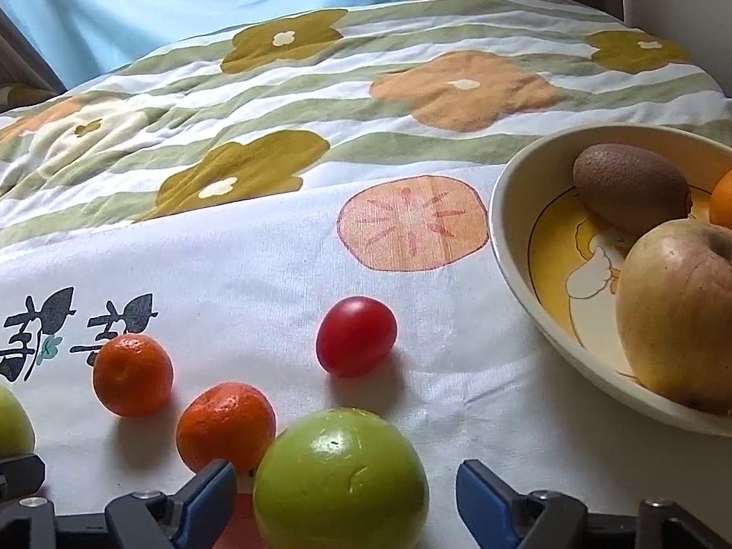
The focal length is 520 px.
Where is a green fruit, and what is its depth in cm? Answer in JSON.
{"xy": [340, 488], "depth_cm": 12.1}
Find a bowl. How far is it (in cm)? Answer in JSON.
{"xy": [545, 237], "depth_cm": 23.9}
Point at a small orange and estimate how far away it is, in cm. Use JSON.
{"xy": [132, 372], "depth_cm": 20.7}
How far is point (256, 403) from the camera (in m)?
0.19
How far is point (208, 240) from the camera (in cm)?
29.6
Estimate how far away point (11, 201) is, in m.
0.81
